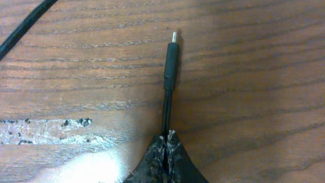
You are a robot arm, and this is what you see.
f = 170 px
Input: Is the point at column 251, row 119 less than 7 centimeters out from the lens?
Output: nope
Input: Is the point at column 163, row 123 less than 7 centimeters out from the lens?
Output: nope
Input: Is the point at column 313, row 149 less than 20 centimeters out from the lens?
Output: yep
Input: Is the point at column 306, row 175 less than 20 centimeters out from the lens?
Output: yep
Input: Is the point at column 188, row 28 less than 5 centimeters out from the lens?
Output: nope
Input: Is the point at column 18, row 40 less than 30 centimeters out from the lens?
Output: yep
